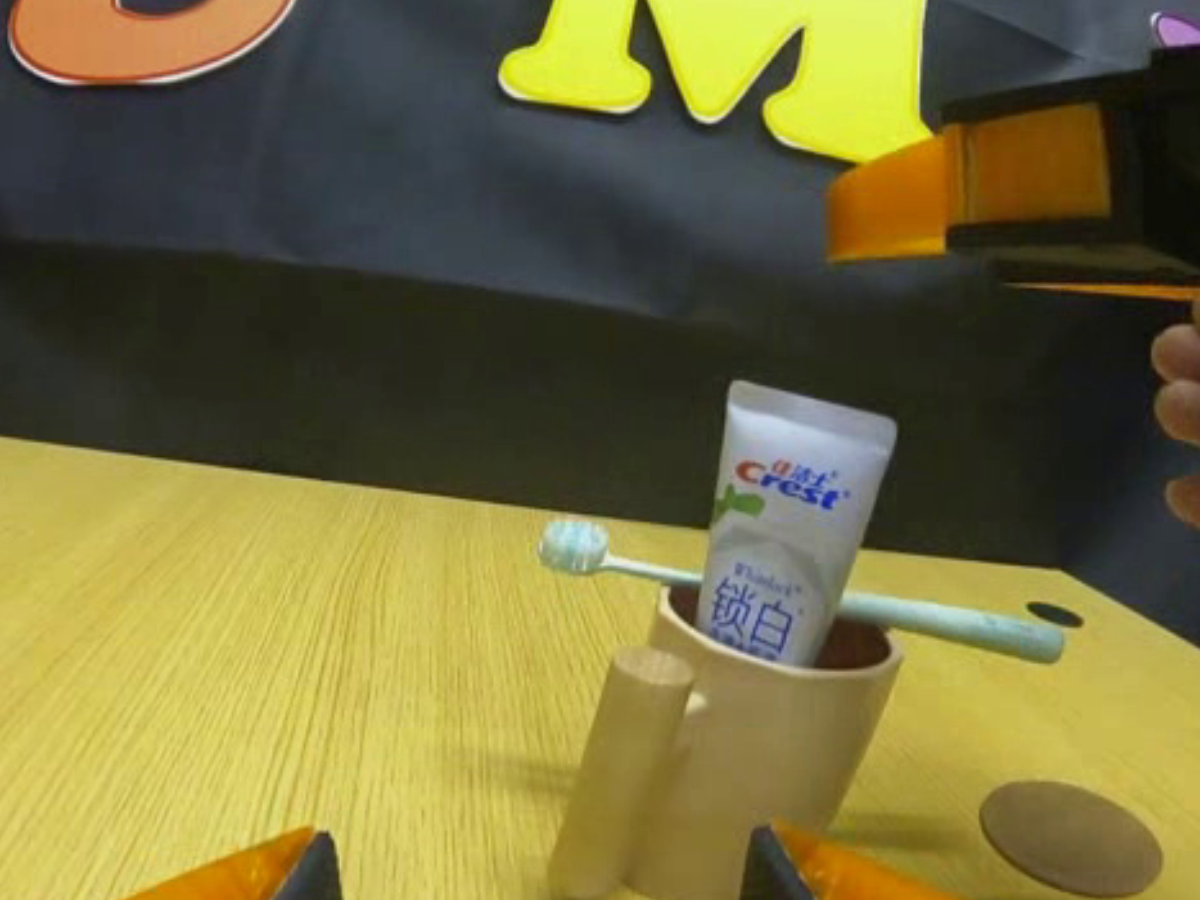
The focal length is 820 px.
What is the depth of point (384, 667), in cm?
32.3
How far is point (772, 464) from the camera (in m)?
0.180
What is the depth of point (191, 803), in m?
0.213
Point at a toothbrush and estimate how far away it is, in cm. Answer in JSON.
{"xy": [1018, 633], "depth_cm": 18.1}
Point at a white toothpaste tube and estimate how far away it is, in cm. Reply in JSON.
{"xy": [802, 466], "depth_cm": 17.7}
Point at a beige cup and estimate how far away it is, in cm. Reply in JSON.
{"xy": [723, 767], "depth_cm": 18.9}
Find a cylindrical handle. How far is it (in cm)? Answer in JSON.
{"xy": [641, 677], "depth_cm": 16.8}
